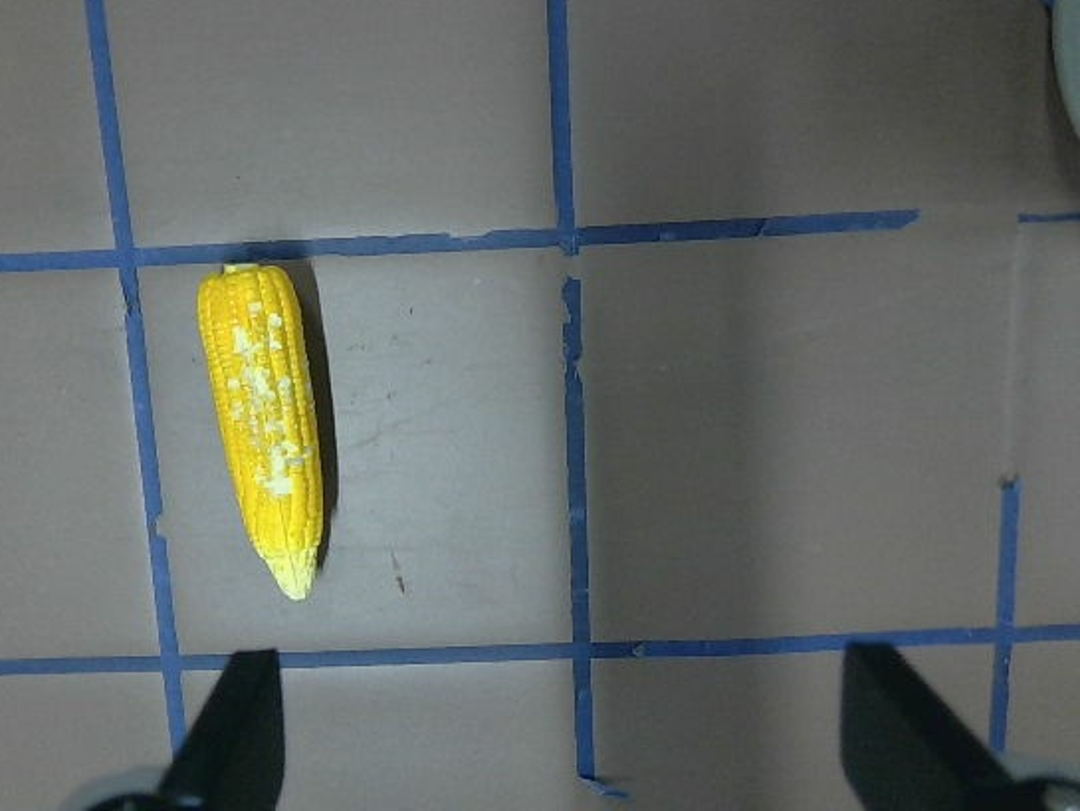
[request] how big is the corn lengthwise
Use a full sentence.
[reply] The object referred to as the corn is roughly 7 in long.
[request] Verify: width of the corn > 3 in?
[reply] no
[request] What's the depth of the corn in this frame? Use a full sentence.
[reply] From the lens, the corn is about 18 in away.
